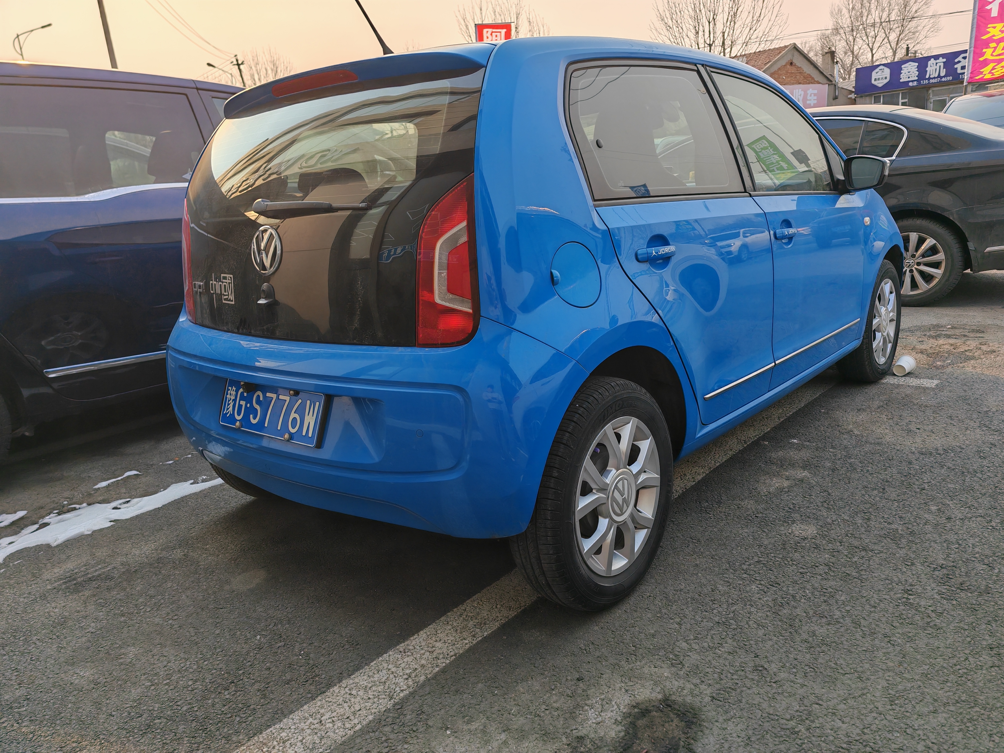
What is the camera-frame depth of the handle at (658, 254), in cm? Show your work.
Edges: (635, 256), (676, 251)
Real size parallel to the image plane ≈ 10.3 cm
Size in the image = √((676 − 635)² + (256 − 251)²) = 41 px
Focal length ≈ 750 px
Distance from the camera = focal length × real size ÷ size in the image = 750 × 10.3 ÷ 41 = 188.4 cm
